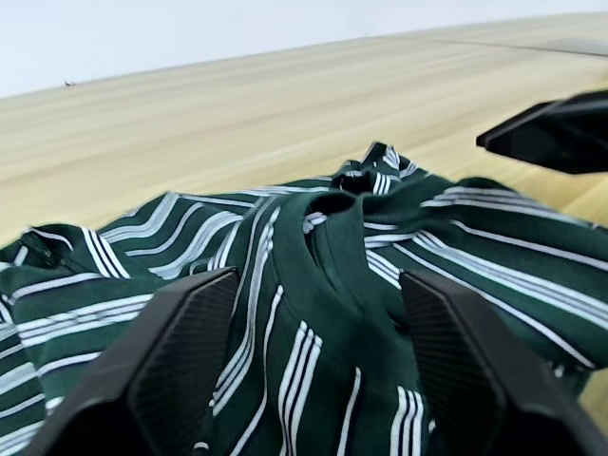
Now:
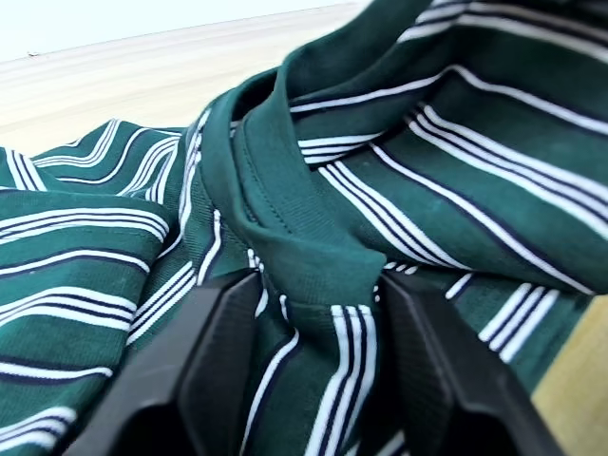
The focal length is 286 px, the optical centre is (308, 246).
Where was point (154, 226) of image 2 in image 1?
hidden
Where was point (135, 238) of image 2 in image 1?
hidden
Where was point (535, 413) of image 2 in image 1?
on the gripper
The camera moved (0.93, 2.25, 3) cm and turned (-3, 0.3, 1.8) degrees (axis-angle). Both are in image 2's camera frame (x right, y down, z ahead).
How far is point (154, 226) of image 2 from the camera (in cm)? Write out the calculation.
In image 1: hidden, so can't triangulate
Depth ≈ 11.3 cm
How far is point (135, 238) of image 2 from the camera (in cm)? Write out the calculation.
In image 1: hidden, so can't triangulate
Depth ≈ 10.7 cm
